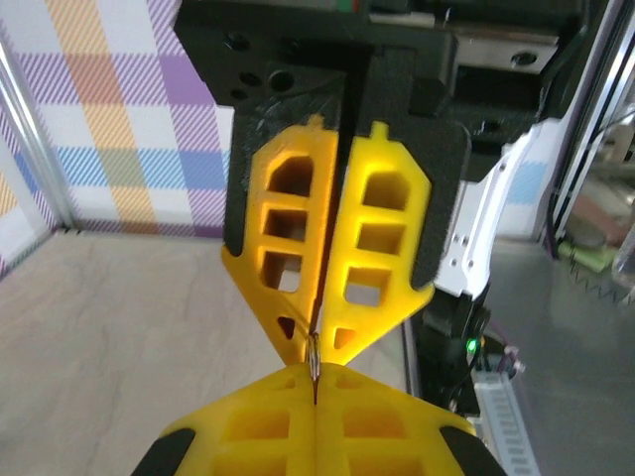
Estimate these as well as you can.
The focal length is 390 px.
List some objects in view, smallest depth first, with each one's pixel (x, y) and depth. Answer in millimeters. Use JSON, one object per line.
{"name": "clear plastic bottle", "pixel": [623, 267], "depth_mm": 662}
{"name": "green plastic object", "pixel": [599, 259], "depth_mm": 703}

